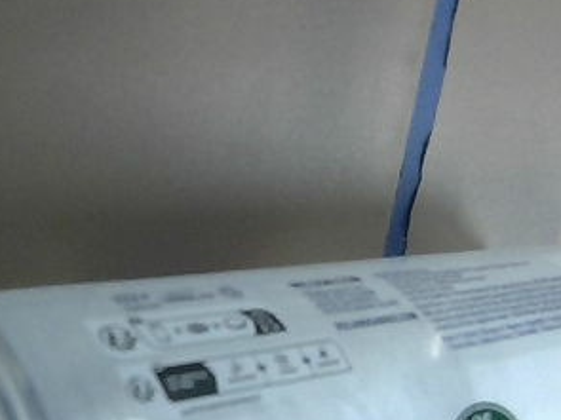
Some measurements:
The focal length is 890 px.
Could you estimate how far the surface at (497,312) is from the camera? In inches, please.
7.7 inches
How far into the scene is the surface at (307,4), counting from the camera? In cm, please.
20.8 centimeters
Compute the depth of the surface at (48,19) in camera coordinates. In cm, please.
16.6 centimeters
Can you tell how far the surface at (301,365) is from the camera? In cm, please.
14.8 centimeters
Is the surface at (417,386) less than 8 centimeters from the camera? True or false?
false
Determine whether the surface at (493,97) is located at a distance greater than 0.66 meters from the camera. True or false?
false
